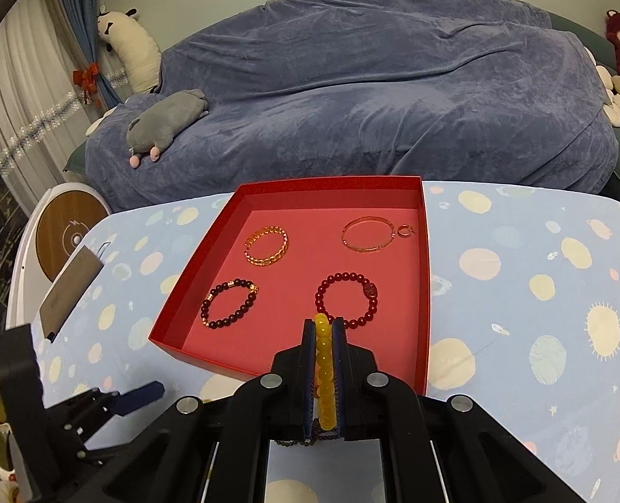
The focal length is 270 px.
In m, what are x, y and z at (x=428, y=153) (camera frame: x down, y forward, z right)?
(-0.285, 0.691, 0.336)

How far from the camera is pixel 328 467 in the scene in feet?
0.522

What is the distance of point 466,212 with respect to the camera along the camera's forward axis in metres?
0.299

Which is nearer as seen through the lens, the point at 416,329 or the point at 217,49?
the point at 416,329

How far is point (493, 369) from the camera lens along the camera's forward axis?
173 millimetres

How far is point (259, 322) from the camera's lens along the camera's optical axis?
264 mm

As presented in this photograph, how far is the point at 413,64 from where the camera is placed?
0.825 metres

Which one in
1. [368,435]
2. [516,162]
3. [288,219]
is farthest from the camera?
[516,162]

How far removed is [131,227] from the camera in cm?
48.9

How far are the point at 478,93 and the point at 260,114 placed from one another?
77.8 cm

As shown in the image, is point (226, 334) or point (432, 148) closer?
point (226, 334)

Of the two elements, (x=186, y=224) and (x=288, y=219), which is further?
(x=186, y=224)

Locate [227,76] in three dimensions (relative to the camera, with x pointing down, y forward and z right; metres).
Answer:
(-0.862, 1.092, -0.416)

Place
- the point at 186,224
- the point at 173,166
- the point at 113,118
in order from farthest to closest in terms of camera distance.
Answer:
the point at 113,118
the point at 173,166
the point at 186,224

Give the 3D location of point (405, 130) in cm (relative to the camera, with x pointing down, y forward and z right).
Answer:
(-34.5, 67.5, 26.3)

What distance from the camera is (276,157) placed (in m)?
0.798

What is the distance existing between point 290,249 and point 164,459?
0.932ft

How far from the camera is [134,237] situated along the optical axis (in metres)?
0.454

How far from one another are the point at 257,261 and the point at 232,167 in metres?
0.639

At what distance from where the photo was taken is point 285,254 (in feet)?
1.048

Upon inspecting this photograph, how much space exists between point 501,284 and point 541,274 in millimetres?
59

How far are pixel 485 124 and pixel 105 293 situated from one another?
0.986 meters

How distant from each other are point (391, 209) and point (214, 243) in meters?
0.222
